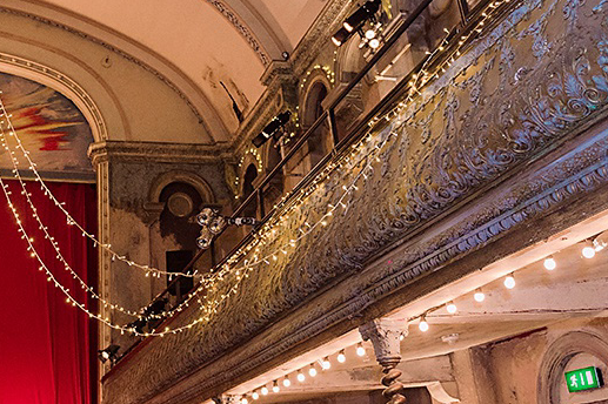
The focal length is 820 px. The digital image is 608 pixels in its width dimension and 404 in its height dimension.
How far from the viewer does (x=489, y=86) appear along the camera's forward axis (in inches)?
160

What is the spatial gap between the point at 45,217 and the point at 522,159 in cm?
1081

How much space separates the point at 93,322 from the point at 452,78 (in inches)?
390

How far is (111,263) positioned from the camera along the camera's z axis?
12858 millimetres

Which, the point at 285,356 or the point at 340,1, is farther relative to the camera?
the point at 340,1

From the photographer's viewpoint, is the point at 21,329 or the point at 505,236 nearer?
the point at 505,236

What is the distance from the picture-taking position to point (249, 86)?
12923 millimetres

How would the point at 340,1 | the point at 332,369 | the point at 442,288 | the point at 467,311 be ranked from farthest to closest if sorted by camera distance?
the point at 340,1, the point at 332,369, the point at 467,311, the point at 442,288

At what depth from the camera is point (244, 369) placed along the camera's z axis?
7166mm

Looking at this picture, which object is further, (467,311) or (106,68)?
(106,68)

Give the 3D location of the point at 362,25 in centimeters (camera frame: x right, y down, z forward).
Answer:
(68, -206, 949)

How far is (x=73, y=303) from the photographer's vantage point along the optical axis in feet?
41.1

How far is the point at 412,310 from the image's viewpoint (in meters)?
5.18

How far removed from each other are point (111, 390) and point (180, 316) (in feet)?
10.9

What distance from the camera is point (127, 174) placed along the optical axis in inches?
529

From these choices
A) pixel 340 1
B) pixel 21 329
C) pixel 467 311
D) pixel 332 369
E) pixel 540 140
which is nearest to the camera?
pixel 540 140

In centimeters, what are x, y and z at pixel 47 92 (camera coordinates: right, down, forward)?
(-441, -189, 1368)

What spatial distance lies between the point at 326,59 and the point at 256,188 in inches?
126

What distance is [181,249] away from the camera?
13.5m

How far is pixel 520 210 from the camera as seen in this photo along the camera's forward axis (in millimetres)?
3985

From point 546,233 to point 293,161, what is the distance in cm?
813

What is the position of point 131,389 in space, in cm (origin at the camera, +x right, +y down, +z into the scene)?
(-220, 238, 1041)

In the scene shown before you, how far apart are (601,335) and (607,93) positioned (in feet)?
18.0
